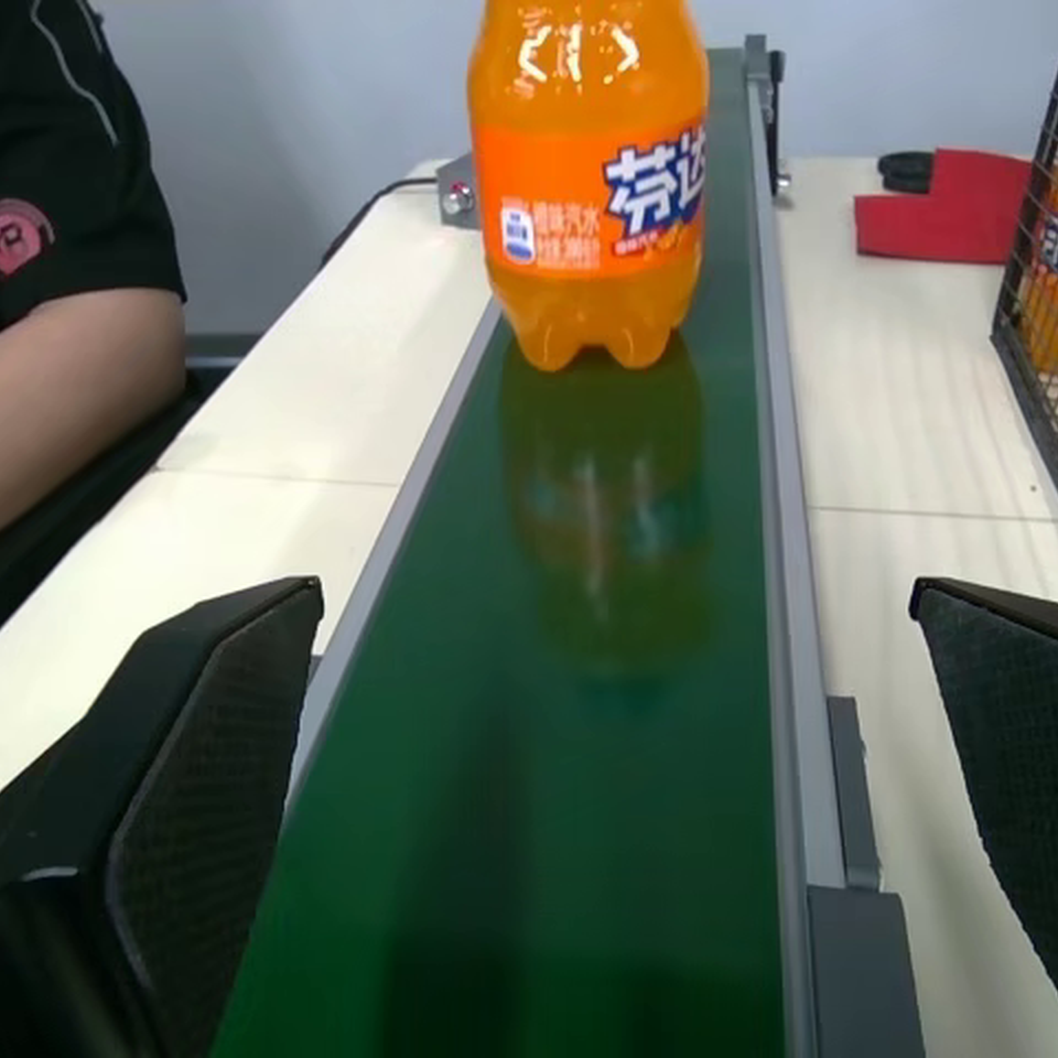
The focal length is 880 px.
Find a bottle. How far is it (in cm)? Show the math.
Location: (591, 177)
Endpoints: (477, 186), (704, 186)
Size in pixels = 704 - 477 = 227 px
Real size ~ 6.0 cm
Depth = focal length * real size / size in pixels = 880 * 6.0 / 227 = 23.3 cm
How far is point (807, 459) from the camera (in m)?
0.334
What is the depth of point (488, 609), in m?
0.180
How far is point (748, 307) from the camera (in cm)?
27.9
